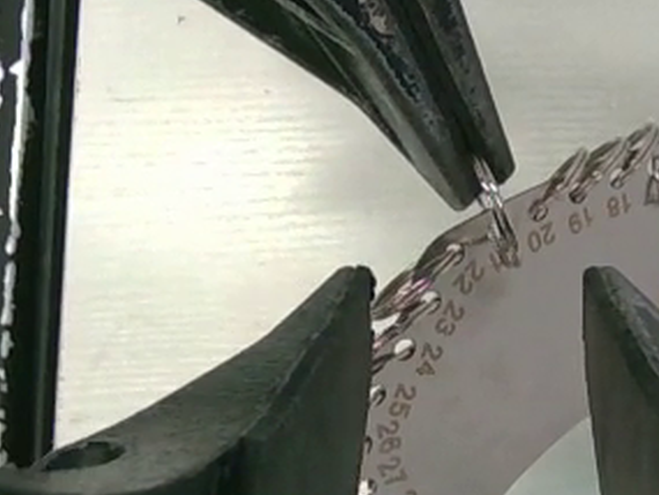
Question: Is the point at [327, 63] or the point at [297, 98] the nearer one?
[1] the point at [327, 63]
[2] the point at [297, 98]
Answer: [1]

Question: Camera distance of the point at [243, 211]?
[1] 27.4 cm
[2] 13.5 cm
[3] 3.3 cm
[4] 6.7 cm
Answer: [1]

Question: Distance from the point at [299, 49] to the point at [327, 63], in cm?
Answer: 0.6 cm

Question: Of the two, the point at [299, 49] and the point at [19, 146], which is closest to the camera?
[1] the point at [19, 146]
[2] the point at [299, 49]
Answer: [2]

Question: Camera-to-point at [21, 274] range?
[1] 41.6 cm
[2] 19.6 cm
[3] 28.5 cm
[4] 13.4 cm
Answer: [3]

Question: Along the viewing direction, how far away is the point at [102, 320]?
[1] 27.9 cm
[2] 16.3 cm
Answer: [1]

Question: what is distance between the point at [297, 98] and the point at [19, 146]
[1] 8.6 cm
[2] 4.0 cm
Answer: [1]

